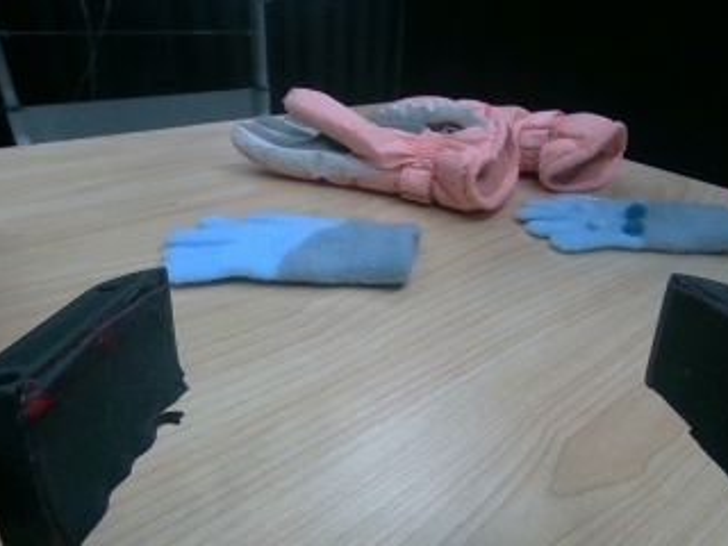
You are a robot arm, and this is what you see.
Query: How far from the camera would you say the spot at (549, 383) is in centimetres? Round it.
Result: 19 cm
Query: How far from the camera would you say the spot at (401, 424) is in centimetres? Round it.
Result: 17 cm
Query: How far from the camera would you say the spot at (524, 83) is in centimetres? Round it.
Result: 105 cm
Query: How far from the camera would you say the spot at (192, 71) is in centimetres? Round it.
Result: 172 cm
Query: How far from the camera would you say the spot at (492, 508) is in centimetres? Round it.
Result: 15 cm
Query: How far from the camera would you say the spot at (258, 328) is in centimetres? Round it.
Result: 22 cm
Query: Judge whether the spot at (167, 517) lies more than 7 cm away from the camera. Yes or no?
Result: Yes
